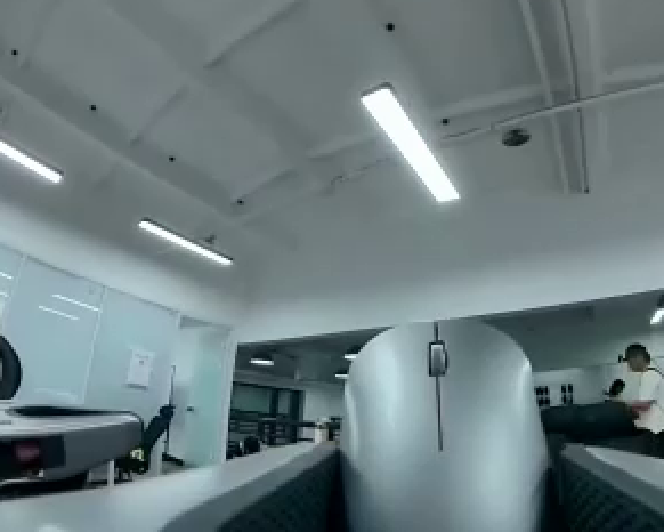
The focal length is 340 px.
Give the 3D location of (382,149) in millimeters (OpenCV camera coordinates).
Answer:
(500, -1273, 3649)

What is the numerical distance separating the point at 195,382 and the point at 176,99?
4611 mm

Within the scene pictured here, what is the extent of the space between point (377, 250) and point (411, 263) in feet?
1.982

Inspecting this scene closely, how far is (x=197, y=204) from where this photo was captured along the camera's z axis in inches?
201.23

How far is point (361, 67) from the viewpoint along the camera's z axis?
278.0 centimetres

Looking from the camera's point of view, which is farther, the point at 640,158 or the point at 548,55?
the point at 640,158

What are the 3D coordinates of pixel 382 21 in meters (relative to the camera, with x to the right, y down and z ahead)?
(0.267, -1.868, 2.333)

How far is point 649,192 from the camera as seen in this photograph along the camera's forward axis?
102.38 inches

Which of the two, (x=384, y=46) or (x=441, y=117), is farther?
(x=441, y=117)

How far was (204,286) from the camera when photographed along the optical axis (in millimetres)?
5837

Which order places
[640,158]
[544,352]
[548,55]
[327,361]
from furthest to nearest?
1. [327,361]
2. [544,352]
3. [640,158]
4. [548,55]

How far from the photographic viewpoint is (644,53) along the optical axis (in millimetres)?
1673

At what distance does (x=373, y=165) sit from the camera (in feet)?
9.239

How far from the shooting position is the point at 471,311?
361.3 cm

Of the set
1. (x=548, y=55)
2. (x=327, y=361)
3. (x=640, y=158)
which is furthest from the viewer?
(x=327, y=361)

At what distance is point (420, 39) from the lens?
2.389 metres

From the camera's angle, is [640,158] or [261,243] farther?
[261,243]

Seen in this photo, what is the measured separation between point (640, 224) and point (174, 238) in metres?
5.280

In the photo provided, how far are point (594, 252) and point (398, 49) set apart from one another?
2.794 m

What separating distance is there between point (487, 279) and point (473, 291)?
20.9 centimetres

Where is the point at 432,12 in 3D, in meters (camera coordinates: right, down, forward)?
(0.611, -1.892, 2.151)

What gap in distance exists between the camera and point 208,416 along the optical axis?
5.632 meters

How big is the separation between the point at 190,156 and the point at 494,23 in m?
3.657
